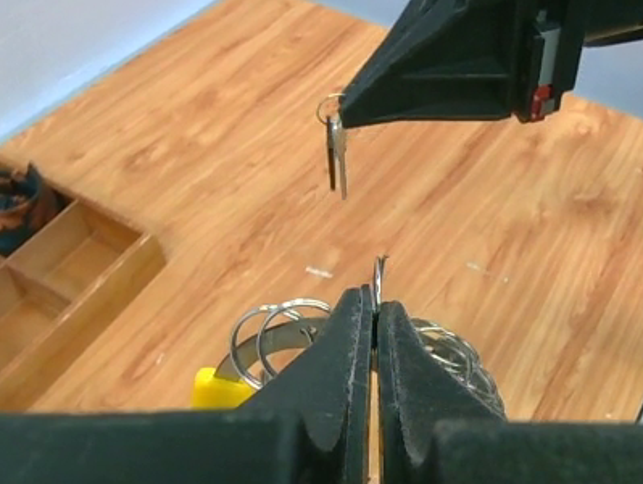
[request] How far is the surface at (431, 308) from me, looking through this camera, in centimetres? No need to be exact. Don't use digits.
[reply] Fifty-five centimetres.
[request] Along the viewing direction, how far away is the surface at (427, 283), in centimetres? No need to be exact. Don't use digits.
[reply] Fifty-seven centimetres.
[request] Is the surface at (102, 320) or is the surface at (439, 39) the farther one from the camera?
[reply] The surface at (102, 320).
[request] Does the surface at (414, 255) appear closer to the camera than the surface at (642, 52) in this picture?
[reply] Yes.
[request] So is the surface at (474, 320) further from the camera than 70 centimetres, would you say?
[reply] No.
